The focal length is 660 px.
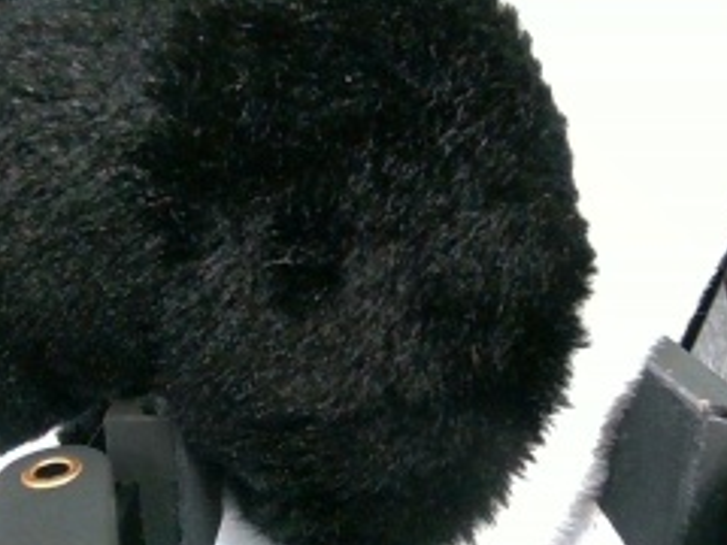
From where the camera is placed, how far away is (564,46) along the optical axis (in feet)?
0.21

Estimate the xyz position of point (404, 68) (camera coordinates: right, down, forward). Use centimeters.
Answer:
(0.4, -2.0, 6.5)

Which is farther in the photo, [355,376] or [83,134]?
[355,376]

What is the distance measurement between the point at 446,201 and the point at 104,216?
1.36 inches

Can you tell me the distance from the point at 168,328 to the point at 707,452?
0.06 metres

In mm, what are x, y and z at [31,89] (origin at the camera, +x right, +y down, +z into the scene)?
(-32, -17, 63)

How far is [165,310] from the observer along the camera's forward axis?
0.229 feet

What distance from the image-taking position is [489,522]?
8.4 centimetres

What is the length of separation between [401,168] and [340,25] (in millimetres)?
15

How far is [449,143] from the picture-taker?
6.7 cm

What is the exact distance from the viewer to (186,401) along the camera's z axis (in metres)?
0.07

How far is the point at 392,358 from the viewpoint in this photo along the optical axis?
0.272 ft

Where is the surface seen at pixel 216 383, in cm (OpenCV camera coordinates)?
(-1.6, 1.2, 7.1)

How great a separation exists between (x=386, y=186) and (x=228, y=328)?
0.02 meters

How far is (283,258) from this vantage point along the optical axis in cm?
6.9

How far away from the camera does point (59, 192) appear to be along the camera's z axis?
0.06 m

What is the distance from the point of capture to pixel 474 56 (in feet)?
0.21

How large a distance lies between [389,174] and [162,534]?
0.05 metres

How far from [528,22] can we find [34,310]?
0.189 feet
